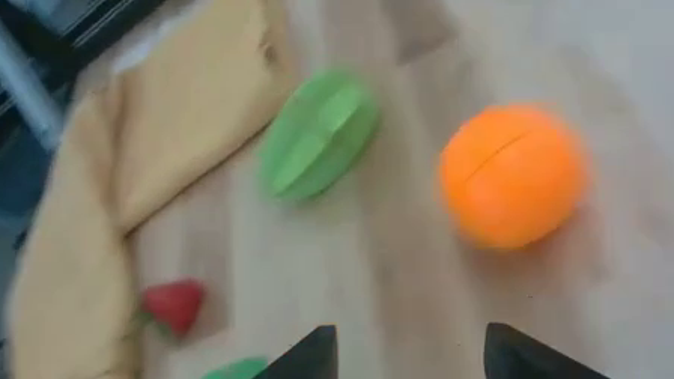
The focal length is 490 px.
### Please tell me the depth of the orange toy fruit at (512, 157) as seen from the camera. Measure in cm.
16.7 cm.

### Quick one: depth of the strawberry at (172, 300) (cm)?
Roughly 27.3 cm from the viewpoint.

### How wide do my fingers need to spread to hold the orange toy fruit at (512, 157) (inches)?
I'd estimate 2.0 in.

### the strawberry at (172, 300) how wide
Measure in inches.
Close to 1.1 in.

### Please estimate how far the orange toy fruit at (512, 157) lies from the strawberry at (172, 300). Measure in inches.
Just about 7.8 in.

